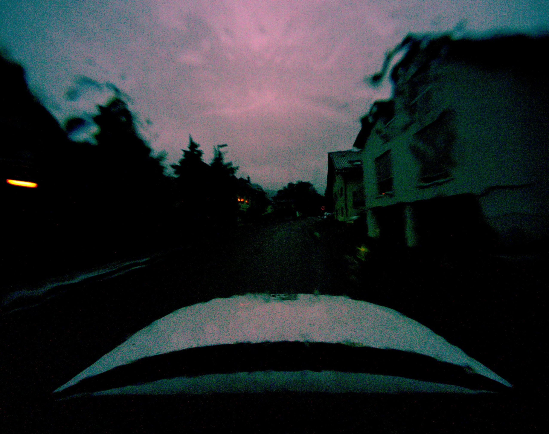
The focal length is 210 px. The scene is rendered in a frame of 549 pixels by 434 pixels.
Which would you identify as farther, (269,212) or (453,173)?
(269,212)

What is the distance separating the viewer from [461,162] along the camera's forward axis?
6.63 metres

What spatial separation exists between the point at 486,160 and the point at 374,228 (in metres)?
7.46

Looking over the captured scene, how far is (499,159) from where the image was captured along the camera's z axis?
548 centimetres

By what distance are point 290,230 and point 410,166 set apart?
530 inches

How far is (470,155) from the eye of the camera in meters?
6.29

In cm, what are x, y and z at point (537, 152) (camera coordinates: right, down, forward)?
(661, -161, 505)

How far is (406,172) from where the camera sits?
9.40 meters

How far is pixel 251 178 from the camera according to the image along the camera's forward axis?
44845 mm

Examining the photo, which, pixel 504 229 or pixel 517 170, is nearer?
pixel 517 170

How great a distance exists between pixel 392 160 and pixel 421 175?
2157mm

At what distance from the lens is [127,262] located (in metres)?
6.80

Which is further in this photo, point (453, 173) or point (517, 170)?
point (453, 173)

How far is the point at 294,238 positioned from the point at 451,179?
880 centimetres

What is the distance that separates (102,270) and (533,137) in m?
11.8

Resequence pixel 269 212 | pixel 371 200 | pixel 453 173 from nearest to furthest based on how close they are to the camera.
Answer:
pixel 453 173 < pixel 371 200 < pixel 269 212

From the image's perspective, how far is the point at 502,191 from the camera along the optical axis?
5.50 meters

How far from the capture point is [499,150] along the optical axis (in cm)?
546

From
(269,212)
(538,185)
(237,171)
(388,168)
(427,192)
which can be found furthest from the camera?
(269,212)

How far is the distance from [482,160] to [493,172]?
47cm

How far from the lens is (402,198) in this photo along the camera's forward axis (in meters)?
9.74

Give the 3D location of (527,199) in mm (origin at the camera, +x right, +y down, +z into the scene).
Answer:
(6287, -418, 5006)

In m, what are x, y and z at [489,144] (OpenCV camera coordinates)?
(6.10, -2.02, 5.72)
